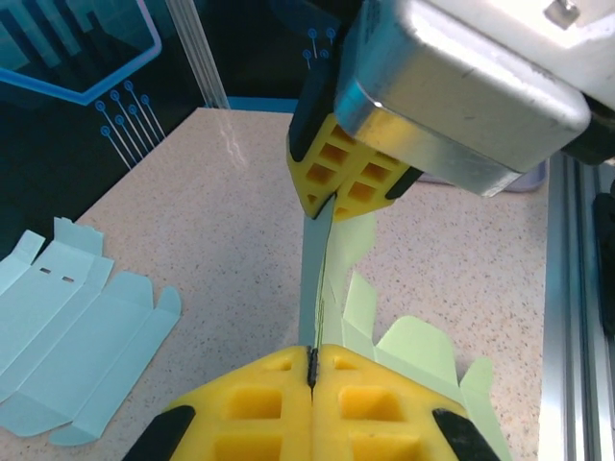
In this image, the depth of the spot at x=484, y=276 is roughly 426 mm.
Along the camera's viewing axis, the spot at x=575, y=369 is 343 mm out.
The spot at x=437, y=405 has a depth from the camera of 62 mm.
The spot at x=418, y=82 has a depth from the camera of 62 mm.
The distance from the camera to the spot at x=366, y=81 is 67 mm.
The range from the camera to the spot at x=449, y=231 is 478 mm.
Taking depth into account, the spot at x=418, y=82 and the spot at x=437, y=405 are 54 mm apart.
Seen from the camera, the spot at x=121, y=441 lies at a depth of 372 mm.
